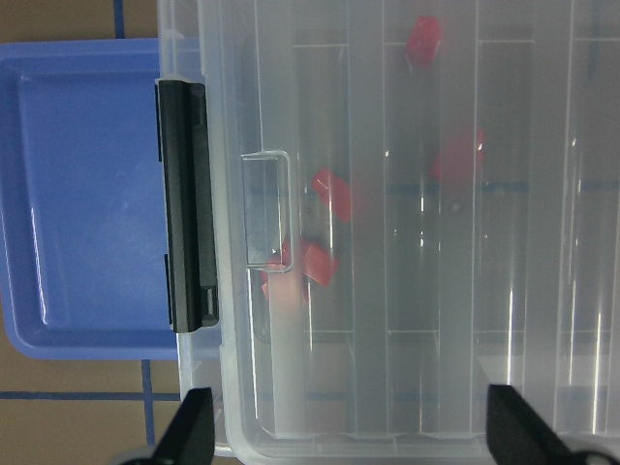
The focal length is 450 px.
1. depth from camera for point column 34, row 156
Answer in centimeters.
Maybe 47.9 centimeters.
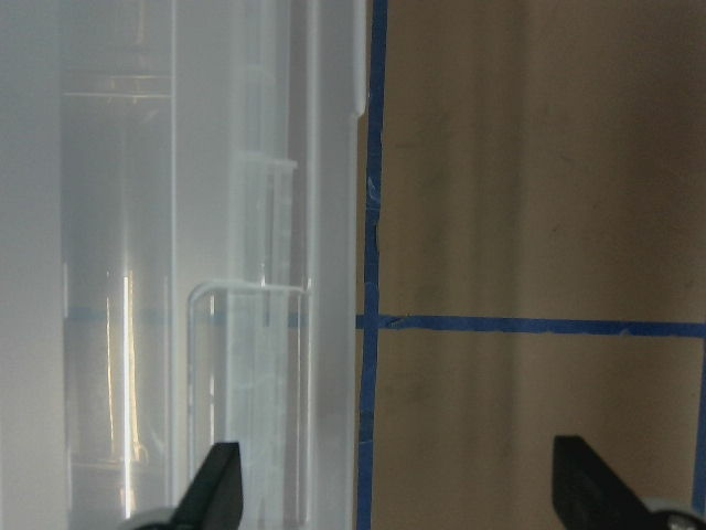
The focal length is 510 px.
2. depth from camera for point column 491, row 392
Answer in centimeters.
Maybe 35.5 centimeters.
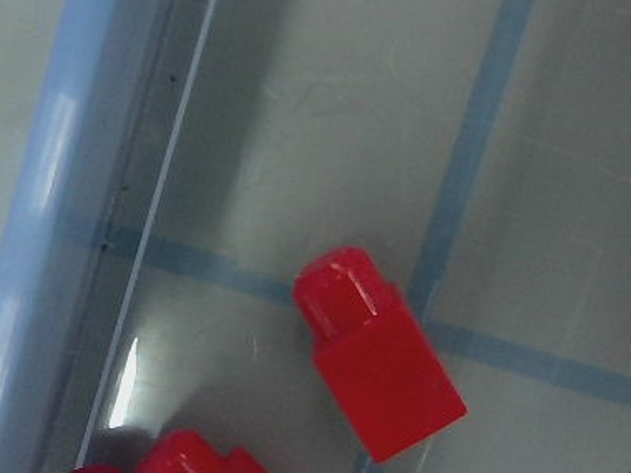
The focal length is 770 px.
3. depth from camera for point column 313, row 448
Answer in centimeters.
Maybe 26.2 centimeters.
